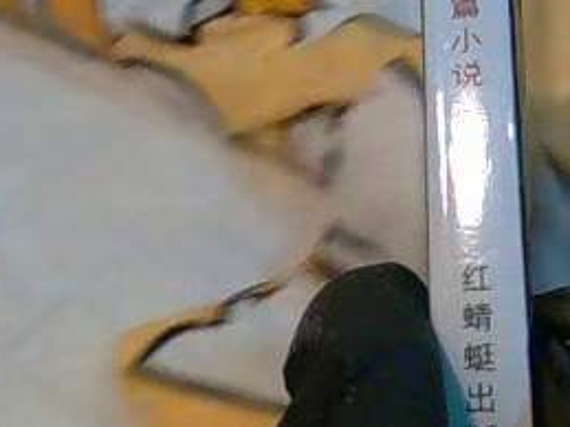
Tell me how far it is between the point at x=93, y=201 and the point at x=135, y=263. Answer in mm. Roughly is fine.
61 millimeters
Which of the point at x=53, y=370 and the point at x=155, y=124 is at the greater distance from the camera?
the point at x=155, y=124
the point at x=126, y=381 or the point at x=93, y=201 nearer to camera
the point at x=126, y=381
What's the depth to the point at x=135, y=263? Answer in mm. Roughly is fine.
424 millimeters
